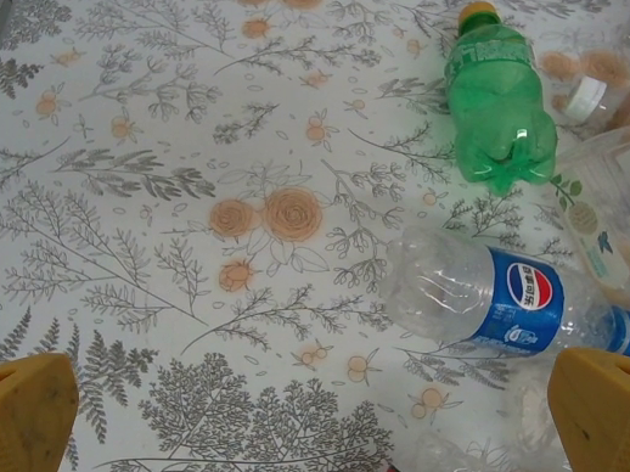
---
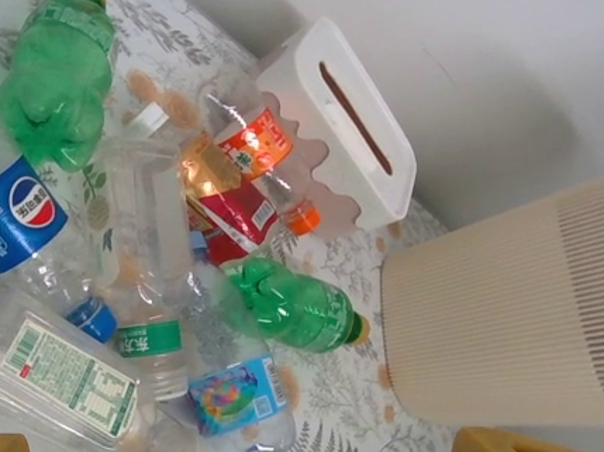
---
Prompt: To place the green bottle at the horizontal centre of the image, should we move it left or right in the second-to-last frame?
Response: left

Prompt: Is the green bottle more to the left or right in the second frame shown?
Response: left

